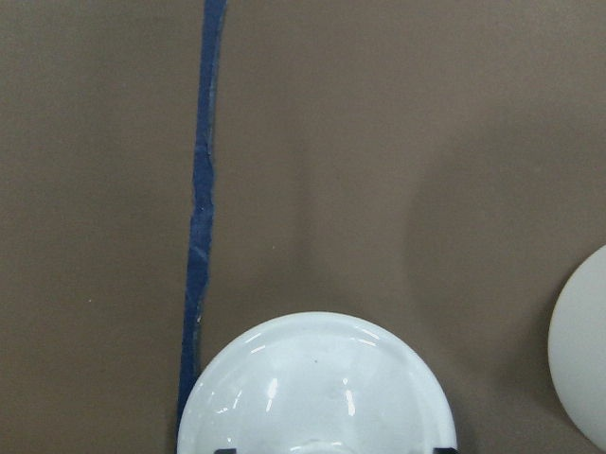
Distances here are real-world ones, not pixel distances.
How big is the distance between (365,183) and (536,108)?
79 millimetres

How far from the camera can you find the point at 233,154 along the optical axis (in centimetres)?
18.6

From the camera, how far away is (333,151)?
186 mm

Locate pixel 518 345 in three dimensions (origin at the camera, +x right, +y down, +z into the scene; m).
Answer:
(0.091, 0.049, 0.184)

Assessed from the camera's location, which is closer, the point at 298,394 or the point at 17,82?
the point at 298,394

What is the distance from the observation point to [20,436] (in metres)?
0.185

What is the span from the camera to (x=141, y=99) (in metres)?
0.187

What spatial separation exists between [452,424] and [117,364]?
0.452ft

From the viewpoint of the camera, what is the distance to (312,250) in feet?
0.609

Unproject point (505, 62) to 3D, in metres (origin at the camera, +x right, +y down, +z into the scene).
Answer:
(0.086, -0.071, 0.186)

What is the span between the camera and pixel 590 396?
0.166 meters

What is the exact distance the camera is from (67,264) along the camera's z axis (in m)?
0.186

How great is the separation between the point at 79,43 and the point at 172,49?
40 mm

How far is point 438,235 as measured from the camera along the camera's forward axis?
185 mm

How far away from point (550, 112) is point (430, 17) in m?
0.065

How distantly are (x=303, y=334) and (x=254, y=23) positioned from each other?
0.131 m

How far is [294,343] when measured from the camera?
0.553 ft

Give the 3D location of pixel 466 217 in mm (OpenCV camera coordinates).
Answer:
(69, -5, 185)
